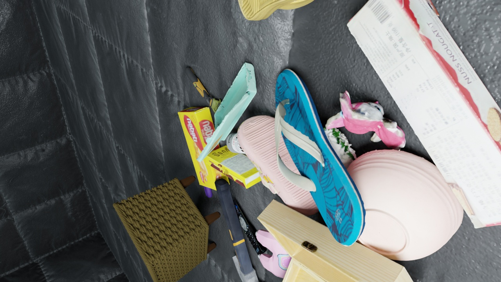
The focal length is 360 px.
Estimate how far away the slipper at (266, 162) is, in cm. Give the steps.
Edge pixels: (258, 115), (307, 215)
True size across the view ≈ 19.4 cm
Apparent size = √((307 − 258)² + (215 − 115)²) = 111 px
Depth = focal length × true size ÷ apparent size = 360 × 19.4 ÷ 111 = 62.9 cm
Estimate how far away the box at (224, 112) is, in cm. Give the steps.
Edge pixels: (253, 66), (198, 161)
True size across the view ≈ 21.0 cm
Apparent size = √((253 − 198)² + (161 − 66)²) = 110 px
Depth = focal length × true size ÷ apparent size = 360 × 21.0 ÷ 110 = 68.7 cm
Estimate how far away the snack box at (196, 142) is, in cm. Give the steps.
Edge pixels: (192, 107), (214, 190)
True size across the view ≈ 21.0 cm
Apparent size = √((214 − 192)² + (190 − 107)²) = 86 px
Depth = focal length × true size ÷ apparent size = 360 × 21.0 ÷ 86 = 87.9 cm
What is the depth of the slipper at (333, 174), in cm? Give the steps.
Edge pixels: (276, 79), (357, 240)
True size across the view ≈ 25.5 cm
Apparent size = √((357 − 276)² + (240 − 79)²) = 180 px
Depth = focal length × true size ÷ apparent size = 360 × 25.5 ÷ 180 = 51.0 cm
